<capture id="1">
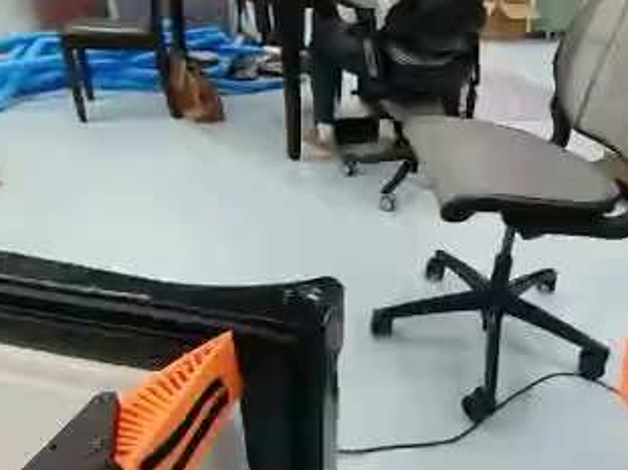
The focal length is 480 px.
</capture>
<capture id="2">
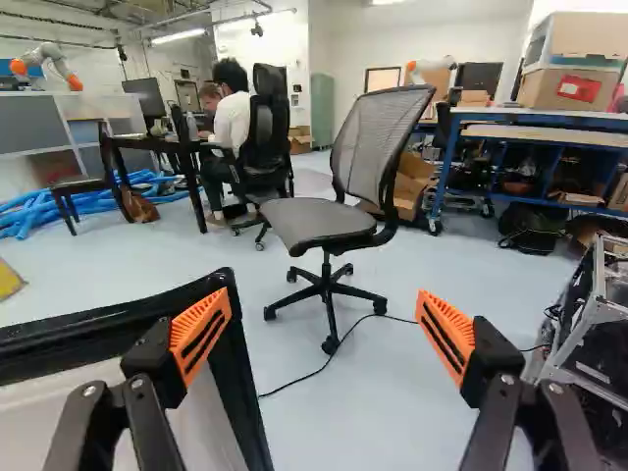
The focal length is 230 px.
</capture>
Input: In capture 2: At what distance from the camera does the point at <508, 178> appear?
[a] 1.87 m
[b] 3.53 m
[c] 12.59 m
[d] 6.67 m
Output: a
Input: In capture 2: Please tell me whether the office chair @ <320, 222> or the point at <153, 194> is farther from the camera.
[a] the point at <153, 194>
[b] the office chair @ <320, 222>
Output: a
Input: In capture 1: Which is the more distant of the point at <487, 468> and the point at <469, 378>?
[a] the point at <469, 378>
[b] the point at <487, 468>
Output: a
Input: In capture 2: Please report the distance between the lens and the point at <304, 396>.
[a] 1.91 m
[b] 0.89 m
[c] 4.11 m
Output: b
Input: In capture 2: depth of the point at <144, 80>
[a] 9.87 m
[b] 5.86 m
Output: b
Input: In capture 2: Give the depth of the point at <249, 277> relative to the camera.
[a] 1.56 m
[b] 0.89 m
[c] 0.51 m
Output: a
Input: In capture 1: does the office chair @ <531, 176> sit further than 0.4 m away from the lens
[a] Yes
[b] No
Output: a
